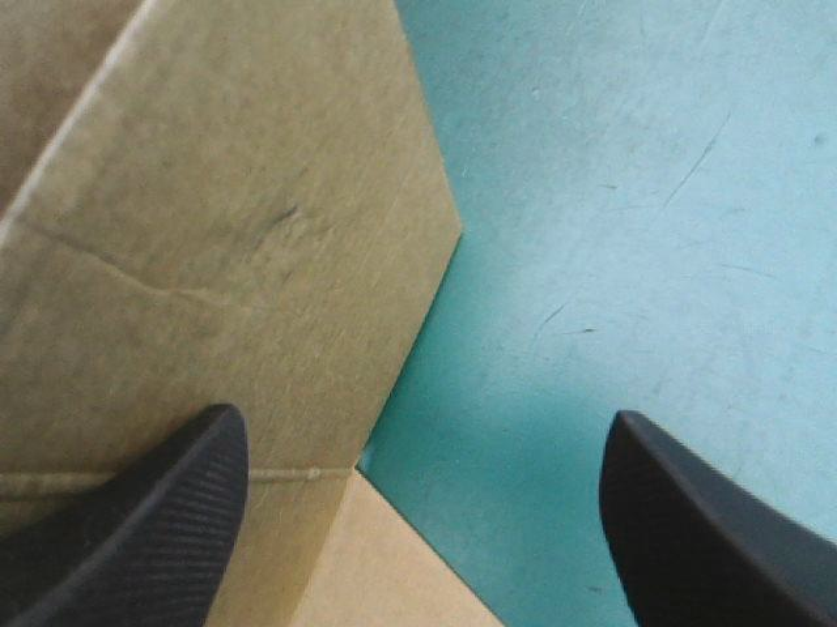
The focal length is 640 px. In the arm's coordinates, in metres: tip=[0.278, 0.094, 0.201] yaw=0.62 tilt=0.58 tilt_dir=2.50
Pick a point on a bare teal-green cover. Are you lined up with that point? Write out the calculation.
Bare teal-green cover: at (628, 197)
Where the gripper would land: (482, 430)
Gap right in the image ≈ 0.056 m
Gap up in the image ≈ 0.088 m
Image right, in the arm's axes = (cos(yaw), sin(yaw)) = (cos(0.62), sin(0.62)) = (0.814, 0.581)
Image up, in the arm's axes = (-sin(yaw), cos(yaw)) = (-0.581, 0.814)
Move = gap right * image right + gap up * image up = 0.056 * (0.814, 0.581) + 0.088 * (-0.581, 0.814) = (-0.006, 0.104) m
Goal = tip + move = (0.278, 0.094) + (-0.006, 0.104) = (0.272, 0.198) m
Length of the move = sqrt((-0.006)^2 + 0.104^2) = 0.104 m
Lined up (within 0.02 m)? 0.104 >= 0.02, so no
